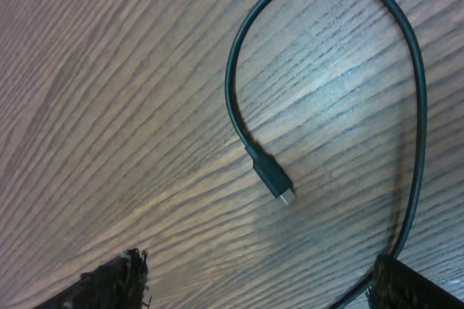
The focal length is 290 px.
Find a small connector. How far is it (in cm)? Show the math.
Position in the image: (275, 178)
Edges: (256, 154), (292, 201)
Apparent size = sqrt((292 - 256)**2 + (201 - 154)**2) = 59 px
Physical size ~ 3.4 cm
Distance from the camera = focal length * physical size / apparent size = 290 * 3.4 / 59 = 16.7 cm
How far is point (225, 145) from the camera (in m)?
0.181
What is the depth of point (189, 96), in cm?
18.3
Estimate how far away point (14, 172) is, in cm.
25.9
